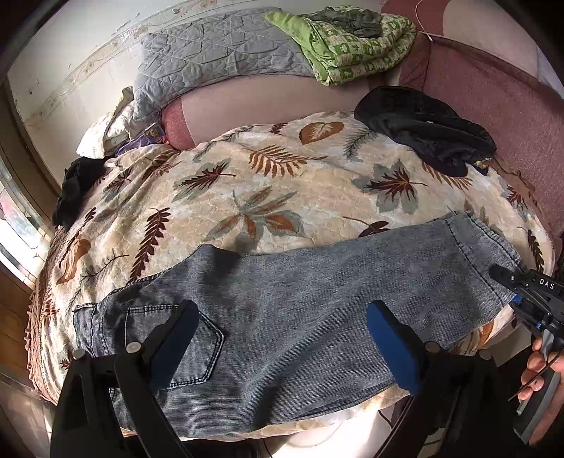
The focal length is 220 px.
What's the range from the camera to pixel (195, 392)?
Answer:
175mm
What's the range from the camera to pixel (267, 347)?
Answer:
211mm
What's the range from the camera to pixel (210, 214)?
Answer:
374mm
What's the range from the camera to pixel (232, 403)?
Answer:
167mm
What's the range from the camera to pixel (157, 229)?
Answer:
374mm
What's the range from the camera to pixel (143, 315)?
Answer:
221mm
